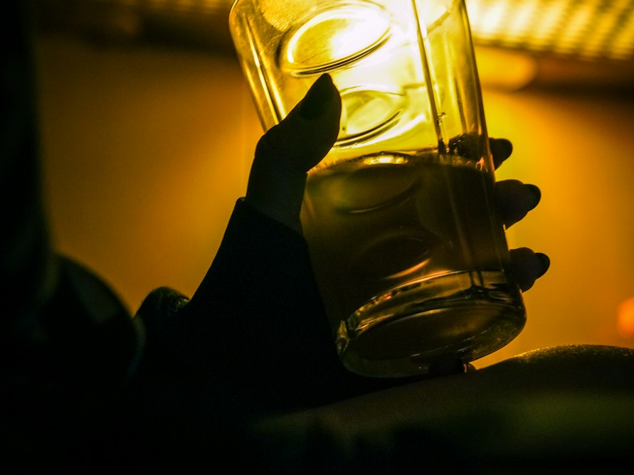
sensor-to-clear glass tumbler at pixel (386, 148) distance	0.452 m
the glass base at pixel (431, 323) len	0.057 m
